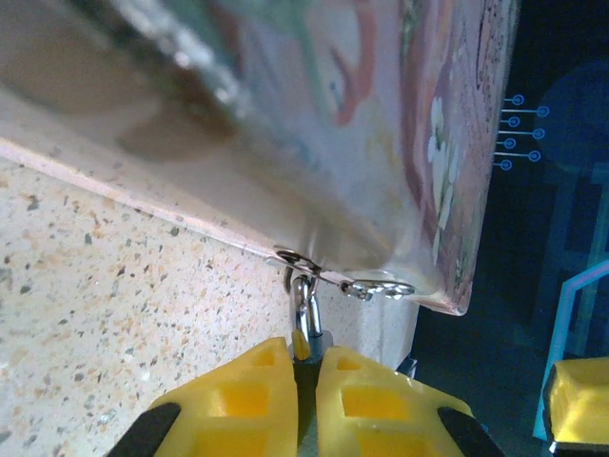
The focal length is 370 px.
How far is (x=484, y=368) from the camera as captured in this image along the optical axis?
62.6 centimetres

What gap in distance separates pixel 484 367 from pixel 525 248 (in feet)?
0.693

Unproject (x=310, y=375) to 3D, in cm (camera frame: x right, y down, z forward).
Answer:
(0.1, 3.1, 7.9)

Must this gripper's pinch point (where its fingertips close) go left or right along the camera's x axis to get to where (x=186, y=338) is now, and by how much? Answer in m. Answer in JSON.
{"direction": "left", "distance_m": 0.047}

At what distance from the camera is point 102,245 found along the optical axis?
0.106m

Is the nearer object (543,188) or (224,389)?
(224,389)

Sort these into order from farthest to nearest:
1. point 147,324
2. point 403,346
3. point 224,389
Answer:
1. point 403,346
2. point 147,324
3. point 224,389

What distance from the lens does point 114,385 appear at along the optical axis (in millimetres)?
118

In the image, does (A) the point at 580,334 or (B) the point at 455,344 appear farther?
(B) the point at 455,344

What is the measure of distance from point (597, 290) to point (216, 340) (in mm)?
632

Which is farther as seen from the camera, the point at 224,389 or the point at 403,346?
the point at 403,346

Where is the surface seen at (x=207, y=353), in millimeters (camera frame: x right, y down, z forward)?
(-41, 53, 156)

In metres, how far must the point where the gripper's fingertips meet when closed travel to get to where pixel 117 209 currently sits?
0.071

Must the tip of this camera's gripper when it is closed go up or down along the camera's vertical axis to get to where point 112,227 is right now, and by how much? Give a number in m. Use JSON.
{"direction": "up", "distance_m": 0.035}

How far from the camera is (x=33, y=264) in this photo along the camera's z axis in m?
0.091

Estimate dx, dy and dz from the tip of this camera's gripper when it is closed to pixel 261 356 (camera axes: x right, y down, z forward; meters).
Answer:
(-0.011, -0.006, -0.013)

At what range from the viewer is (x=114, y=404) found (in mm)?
119

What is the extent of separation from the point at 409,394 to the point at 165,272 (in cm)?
9.3

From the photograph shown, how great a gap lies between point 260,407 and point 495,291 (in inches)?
25.69

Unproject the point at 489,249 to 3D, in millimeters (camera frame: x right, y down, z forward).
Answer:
(318, 38, 633)

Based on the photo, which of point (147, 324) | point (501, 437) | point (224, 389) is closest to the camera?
point (224, 389)

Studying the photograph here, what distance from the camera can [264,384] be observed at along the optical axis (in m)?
0.070

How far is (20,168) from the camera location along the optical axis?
85mm

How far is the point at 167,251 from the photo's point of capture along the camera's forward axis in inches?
5.04

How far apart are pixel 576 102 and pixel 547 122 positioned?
4.7 cm

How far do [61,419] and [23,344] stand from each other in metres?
0.028

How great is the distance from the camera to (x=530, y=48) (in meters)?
0.620
